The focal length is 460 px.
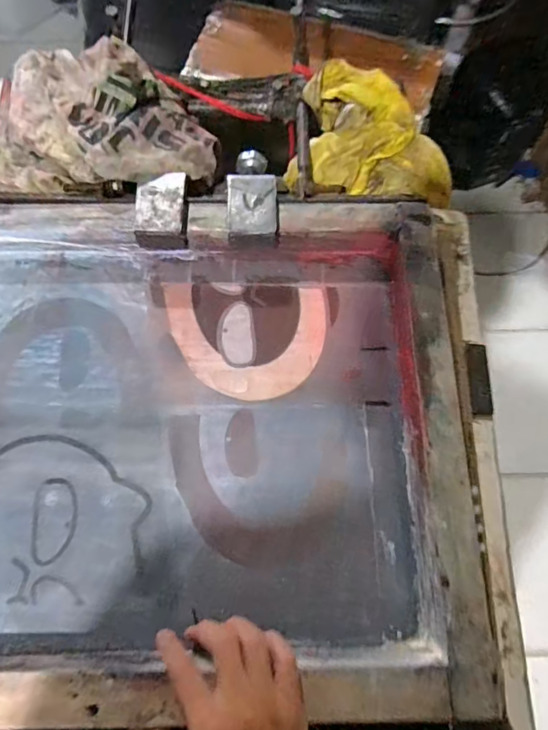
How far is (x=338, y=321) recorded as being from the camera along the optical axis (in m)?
0.497

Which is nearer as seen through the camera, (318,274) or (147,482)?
(147,482)

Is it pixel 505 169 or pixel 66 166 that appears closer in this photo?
pixel 66 166

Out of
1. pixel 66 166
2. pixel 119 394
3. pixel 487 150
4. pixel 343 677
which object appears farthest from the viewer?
pixel 487 150

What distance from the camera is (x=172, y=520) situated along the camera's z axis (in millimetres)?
432

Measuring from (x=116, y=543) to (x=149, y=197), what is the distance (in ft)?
1.159

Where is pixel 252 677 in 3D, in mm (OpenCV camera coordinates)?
(-16, 233, 342)

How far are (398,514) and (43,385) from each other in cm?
37.9

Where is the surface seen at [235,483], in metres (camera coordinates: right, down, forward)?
(-0.037, 0.115, 0.444)

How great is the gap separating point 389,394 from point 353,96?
354 mm

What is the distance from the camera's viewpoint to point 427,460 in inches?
16.14

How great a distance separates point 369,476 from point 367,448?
0.091 ft

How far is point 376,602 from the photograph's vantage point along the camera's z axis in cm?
41.1

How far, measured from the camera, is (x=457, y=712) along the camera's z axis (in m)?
0.351

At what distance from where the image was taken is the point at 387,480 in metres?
0.444

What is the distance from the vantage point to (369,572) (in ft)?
1.381

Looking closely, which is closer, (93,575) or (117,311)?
(93,575)

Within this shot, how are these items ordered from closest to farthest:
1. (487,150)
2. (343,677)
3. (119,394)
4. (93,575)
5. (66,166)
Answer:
(343,677), (93,575), (119,394), (66,166), (487,150)

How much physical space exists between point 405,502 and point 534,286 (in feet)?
3.647

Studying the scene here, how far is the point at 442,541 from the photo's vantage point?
1.283 ft

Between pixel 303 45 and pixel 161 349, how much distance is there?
751 mm

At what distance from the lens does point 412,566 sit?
419 mm

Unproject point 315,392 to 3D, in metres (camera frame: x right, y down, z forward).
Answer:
(0.042, 0.029, 0.473)
